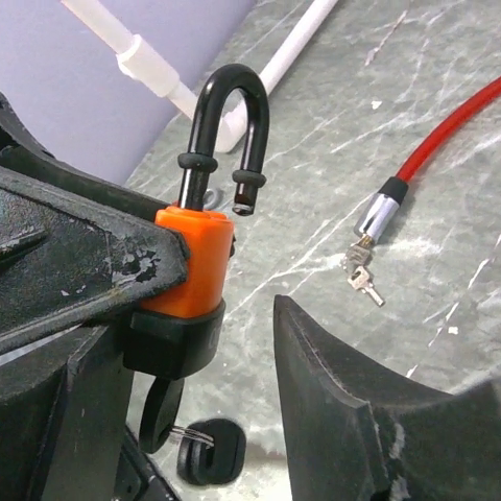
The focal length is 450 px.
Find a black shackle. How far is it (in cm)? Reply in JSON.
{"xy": [234, 77], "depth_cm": 11.9}
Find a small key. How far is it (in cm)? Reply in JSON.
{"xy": [359, 279], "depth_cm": 40.1}
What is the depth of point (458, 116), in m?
0.408
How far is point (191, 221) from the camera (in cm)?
11.1
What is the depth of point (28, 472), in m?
0.064
